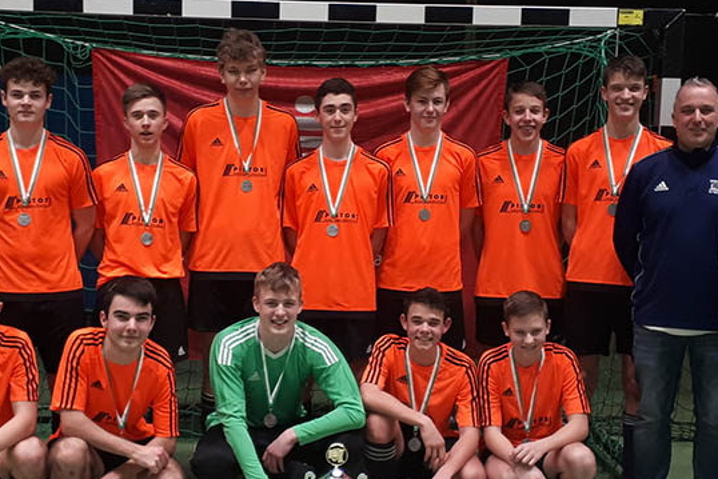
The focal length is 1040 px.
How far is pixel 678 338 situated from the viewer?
3.94m

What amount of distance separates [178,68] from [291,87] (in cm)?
65

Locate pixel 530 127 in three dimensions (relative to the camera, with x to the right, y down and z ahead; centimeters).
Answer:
(72, -47, 444)

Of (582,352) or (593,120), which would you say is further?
(593,120)

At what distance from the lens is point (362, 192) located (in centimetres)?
432

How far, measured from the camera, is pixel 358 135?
5932 millimetres

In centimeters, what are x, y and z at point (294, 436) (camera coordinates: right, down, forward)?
(-23, 71, 368)

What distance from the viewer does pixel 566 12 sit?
5155 mm

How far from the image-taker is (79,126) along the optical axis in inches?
257

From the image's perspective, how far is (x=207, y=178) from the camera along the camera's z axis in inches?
174

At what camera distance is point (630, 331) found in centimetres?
438

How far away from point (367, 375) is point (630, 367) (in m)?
1.39

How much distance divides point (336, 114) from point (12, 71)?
1293 millimetres

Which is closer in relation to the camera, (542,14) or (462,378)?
(462,378)

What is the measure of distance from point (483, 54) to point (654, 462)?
3.08 meters

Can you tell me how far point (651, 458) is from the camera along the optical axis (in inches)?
159

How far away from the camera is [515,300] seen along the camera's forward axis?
153 inches

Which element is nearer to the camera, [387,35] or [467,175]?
[467,175]

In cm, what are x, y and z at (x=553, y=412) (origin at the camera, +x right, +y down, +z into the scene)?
(74, 67, 401)

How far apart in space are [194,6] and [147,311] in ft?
6.30

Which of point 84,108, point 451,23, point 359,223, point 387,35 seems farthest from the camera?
point 387,35

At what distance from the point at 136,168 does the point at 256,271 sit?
0.66 metres

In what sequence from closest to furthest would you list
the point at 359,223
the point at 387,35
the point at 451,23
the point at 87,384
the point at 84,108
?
the point at 87,384 → the point at 359,223 → the point at 451,23 → the point at 84,108 → the point at 387,35
